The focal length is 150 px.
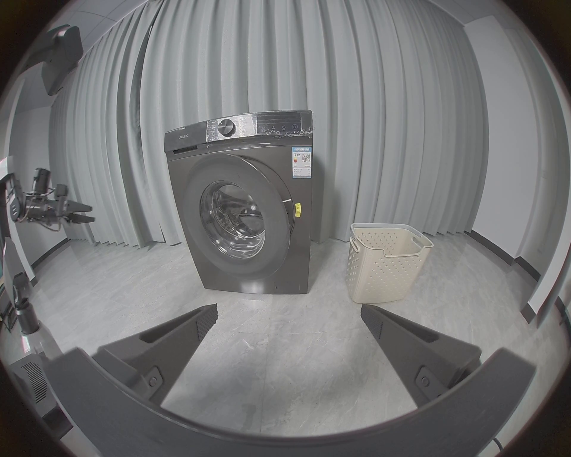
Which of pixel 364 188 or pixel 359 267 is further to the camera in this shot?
pixel 364 188

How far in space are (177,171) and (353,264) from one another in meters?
0.89

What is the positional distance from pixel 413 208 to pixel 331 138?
38.01 inches

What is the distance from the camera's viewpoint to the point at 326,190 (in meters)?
1.09

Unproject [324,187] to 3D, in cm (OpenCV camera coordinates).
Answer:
(27.1, -28.8, 106.9)

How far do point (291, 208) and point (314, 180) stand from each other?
0.59m

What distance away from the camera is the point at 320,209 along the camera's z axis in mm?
1145

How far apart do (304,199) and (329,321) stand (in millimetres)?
557

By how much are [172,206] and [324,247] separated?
4.392 ft

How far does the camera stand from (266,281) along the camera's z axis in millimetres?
747

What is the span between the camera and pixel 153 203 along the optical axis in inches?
43.08

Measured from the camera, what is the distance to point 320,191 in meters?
1.09

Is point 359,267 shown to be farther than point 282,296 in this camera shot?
No

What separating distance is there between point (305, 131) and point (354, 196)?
2.660 feet

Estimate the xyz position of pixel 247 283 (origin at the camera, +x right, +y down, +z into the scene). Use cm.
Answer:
(-20.0, 28.7, 76.1)

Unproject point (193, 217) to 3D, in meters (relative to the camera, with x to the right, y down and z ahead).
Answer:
(-0.386, -0.045, 0.582)

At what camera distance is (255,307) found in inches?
28.52

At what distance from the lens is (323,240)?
4.192 ft

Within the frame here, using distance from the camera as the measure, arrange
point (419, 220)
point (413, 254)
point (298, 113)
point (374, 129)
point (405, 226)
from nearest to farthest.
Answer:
point (298, 113) < point (413, 254) < point (405, 226) < point (374, 129) < point (419, 220)

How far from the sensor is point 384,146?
0.97m

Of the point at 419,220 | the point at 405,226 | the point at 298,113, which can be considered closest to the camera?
the point at 298,113

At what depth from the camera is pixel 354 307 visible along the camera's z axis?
0.69 m

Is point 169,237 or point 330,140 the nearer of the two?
point 330,140
